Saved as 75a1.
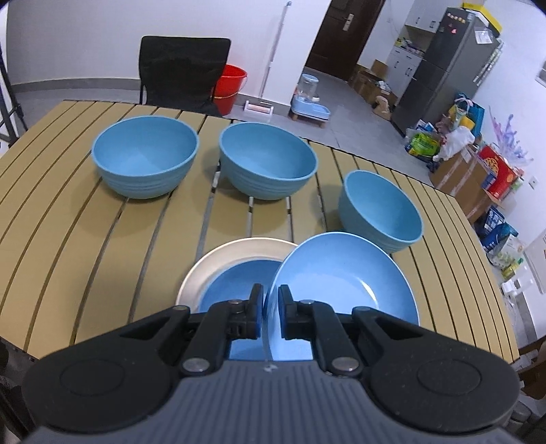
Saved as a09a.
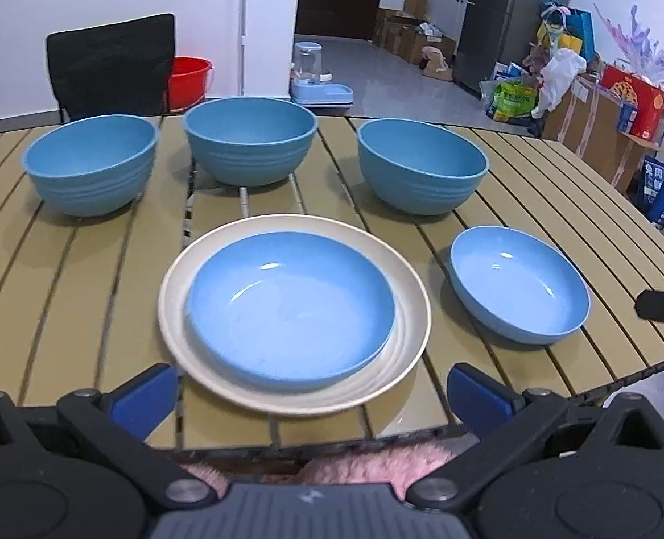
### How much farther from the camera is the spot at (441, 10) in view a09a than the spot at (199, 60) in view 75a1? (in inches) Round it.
101 inches

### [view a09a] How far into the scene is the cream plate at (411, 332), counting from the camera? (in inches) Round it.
12 inches

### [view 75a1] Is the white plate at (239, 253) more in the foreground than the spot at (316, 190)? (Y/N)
Y

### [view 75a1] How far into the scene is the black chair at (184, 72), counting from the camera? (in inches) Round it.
32 inches

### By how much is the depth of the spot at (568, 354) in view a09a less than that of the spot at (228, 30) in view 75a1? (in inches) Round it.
37 inches

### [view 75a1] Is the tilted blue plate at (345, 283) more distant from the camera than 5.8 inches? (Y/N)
Y

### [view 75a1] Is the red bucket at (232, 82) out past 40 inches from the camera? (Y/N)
Y

